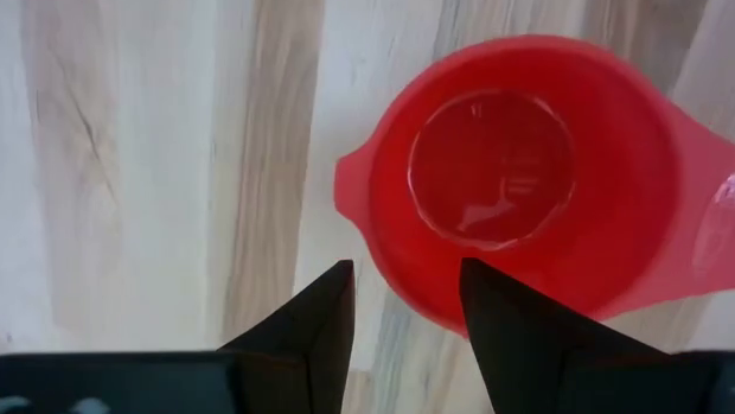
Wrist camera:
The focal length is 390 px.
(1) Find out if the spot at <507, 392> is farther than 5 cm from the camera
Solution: yes
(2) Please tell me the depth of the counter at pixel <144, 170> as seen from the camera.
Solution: The counter at pixel <144, 170> sits about 17.8 cm away.
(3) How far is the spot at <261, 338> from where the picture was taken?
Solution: 6.2 cm, roughly.
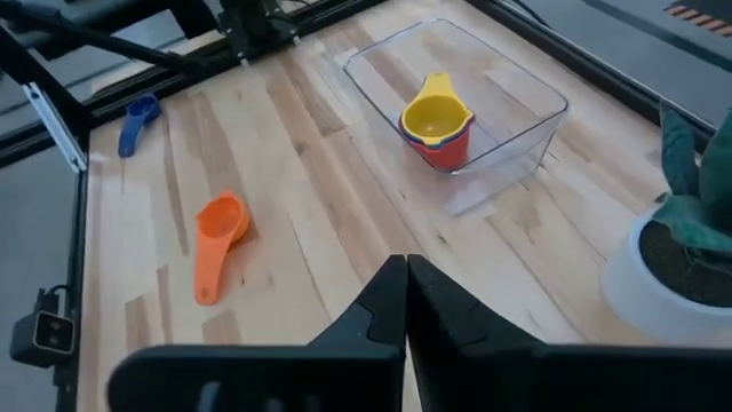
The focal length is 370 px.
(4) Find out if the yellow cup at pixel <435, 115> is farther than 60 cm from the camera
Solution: no
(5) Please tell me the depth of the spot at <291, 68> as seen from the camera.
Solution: The spot at <291, 68> sits about 67.3 cm away.
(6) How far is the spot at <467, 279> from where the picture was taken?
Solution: 38.4 cm, roughly.
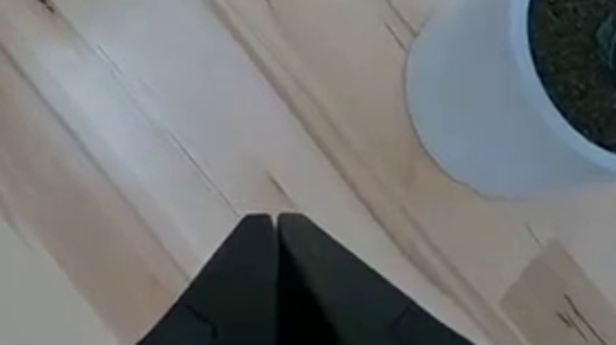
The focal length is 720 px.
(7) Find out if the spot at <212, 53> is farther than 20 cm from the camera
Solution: yes
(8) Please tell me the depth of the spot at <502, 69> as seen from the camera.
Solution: The spot at <502, 69> sits about 26.3 cm away.
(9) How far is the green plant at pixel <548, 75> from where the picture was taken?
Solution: 26.4 cm, roughly.
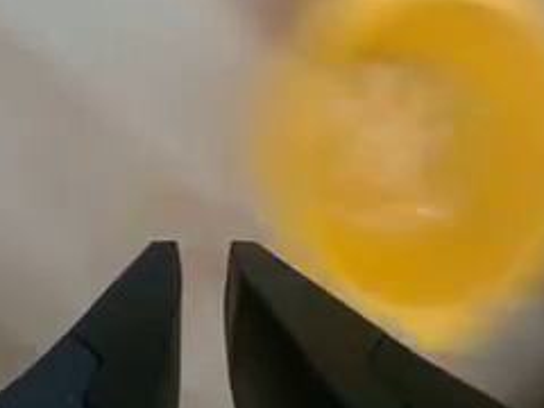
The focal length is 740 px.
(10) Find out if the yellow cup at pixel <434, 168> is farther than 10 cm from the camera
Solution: yes
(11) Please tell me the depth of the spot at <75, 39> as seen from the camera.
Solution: The spot at <75, 39> sits about 19.9 cm away.
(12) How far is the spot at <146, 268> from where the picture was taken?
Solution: 9.3 cm, roughly.
